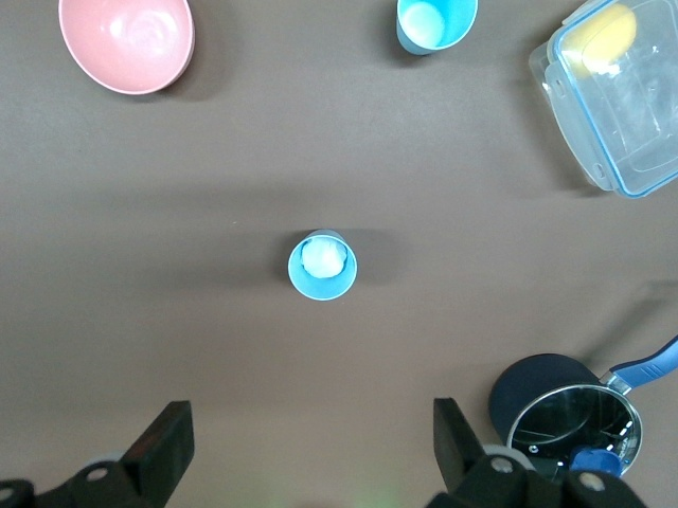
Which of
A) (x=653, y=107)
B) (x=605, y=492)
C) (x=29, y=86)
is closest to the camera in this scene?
(x=605, y=492)

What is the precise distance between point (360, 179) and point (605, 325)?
39.5 cm

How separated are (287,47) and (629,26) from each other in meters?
0.36

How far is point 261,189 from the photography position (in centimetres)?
51.0

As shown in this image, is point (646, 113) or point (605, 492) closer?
point (605, 492)

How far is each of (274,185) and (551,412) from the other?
48.4 centimetres

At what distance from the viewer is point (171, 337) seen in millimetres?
564

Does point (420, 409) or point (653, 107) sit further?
point (420, 409)

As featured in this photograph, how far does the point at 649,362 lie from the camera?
0.49 meters

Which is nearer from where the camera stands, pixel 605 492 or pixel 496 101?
pixel 605 492

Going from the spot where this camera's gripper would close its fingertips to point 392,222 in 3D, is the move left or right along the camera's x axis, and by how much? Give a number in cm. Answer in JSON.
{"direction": "right", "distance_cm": 7.5}

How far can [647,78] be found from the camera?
438 mm

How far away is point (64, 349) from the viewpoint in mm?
569

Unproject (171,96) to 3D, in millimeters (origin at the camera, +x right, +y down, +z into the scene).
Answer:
(-201, -187, 479)

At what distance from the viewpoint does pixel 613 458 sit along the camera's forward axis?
489 mm

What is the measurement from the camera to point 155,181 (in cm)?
50.6

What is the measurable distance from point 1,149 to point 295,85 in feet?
1.20

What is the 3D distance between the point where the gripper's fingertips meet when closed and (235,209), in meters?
0.39

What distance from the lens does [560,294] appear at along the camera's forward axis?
1.801 ft

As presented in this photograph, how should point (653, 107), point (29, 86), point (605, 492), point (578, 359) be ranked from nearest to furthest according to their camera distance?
point (605, 492)
point (653, 107)
point (29, 86)
point (578, 359)

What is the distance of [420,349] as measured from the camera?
0.57m

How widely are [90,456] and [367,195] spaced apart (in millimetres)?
574

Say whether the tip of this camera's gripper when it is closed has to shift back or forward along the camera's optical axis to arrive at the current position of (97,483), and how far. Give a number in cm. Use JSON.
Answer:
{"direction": "back", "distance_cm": 6.4}

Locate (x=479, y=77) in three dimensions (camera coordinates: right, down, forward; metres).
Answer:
(0.161, -0.208, 0.476)

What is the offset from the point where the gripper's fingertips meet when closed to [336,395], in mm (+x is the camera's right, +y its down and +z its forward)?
(3, 142, 427)

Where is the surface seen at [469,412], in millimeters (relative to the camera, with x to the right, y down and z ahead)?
(189, 231, 601)

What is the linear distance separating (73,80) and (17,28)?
75 millimetres
